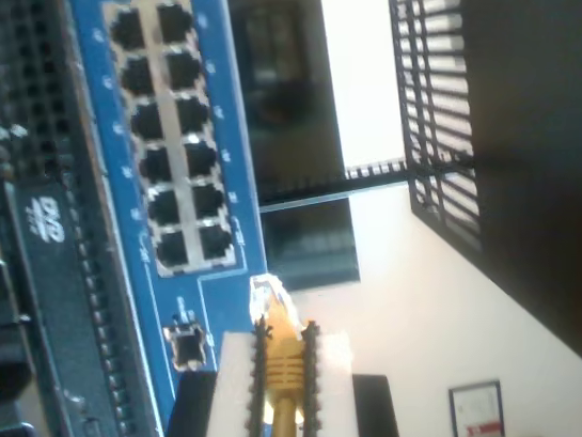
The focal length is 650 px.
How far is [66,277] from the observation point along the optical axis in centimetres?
20.1

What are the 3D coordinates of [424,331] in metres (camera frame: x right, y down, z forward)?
(0.615, 0.522, 3.016)

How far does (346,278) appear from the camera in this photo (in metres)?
2.988

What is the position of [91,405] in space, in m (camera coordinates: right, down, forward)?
(-0.064, 0.060, 0.212)

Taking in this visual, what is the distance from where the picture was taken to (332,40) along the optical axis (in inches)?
99.18

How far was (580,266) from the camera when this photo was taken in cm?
32.4

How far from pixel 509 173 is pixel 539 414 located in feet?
9.808

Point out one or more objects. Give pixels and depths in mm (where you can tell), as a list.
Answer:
- single square socket (186,345): 222 mm
- blue switch (172,307): 218 mm
- yellow cable (282,386)

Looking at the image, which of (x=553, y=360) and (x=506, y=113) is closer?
(x=506, y=113)

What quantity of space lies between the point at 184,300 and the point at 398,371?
9.726ft

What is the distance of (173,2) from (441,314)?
293.8 cm

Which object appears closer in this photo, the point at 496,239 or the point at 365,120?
the point at 496,239

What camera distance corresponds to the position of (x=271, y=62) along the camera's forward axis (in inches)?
105.22

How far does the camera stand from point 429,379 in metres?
3.054

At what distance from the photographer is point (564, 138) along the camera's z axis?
31.5cm

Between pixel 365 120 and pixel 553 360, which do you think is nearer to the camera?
pixel 365 120

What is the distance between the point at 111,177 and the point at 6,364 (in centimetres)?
6.7

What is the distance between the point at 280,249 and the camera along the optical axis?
2967 mm
